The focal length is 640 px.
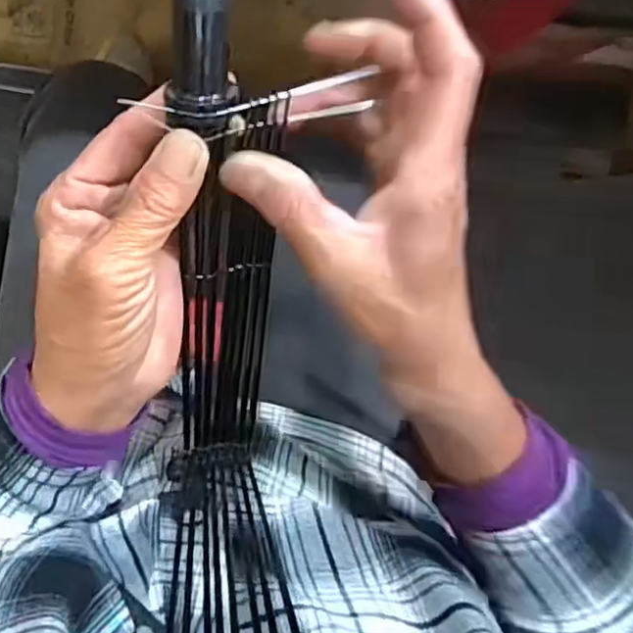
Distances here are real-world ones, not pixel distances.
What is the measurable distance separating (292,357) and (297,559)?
16.9 centimetres

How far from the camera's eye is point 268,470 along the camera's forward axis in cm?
39.2

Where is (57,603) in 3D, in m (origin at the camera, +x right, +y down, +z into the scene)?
(-0.086, 0.090, 0.211)

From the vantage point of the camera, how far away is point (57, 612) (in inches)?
8.13

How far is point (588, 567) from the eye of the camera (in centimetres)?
31.3

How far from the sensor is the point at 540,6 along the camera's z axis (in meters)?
0.732

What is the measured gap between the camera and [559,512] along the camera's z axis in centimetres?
30.6

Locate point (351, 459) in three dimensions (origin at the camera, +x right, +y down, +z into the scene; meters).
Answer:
(0.016, 0.089, 0.463)

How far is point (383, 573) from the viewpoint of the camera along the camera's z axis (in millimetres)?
295

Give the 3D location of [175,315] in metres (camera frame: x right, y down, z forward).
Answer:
(-0.057, -0.002, 0.248)

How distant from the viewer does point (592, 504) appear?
319 millimetres

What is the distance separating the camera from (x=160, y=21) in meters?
0.865

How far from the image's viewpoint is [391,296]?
0.748 feet

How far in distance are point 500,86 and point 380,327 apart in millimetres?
1119

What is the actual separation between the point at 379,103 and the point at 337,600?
0.195m
